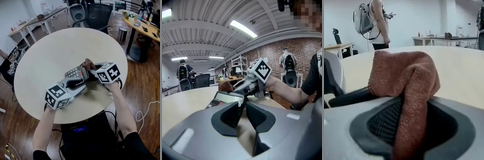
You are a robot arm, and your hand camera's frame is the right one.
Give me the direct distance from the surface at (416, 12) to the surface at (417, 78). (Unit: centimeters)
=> 371.0
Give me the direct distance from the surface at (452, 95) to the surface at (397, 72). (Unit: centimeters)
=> 16.8
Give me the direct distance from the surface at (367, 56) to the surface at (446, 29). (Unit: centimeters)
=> 387.0
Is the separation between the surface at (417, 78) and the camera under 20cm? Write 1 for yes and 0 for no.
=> 1
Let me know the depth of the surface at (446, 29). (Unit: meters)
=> 3.215
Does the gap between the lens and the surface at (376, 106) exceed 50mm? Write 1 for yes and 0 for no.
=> 1
